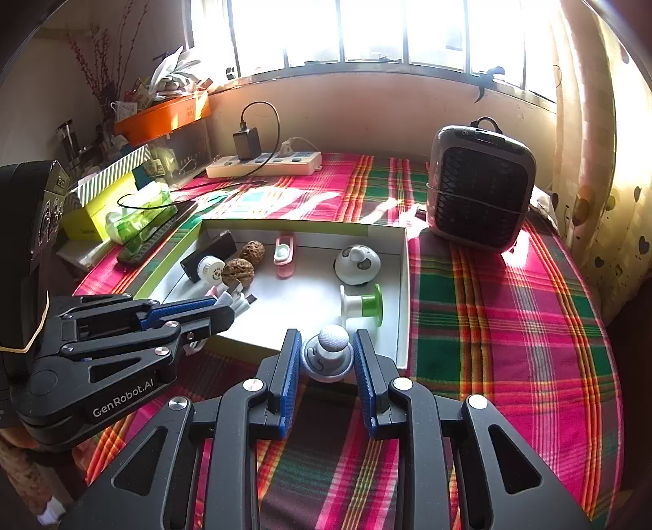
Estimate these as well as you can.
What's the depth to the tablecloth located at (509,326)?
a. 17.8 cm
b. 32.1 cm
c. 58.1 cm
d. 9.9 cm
a.

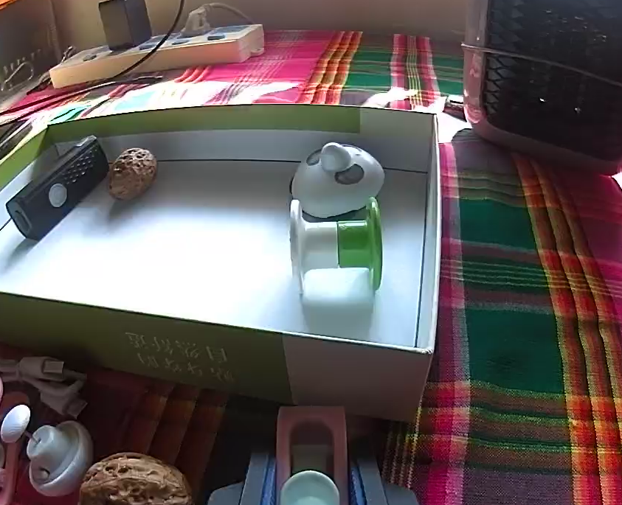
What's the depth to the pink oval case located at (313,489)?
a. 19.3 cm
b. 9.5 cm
b.

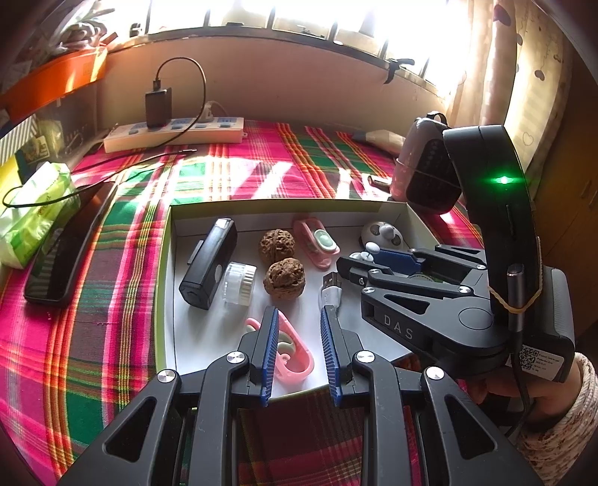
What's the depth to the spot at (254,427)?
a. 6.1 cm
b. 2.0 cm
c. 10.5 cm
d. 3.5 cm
c.

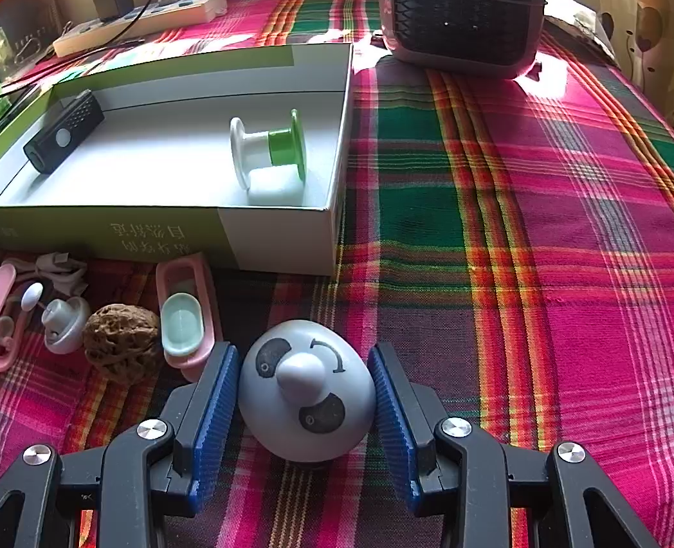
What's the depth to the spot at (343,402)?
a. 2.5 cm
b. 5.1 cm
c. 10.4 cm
c.

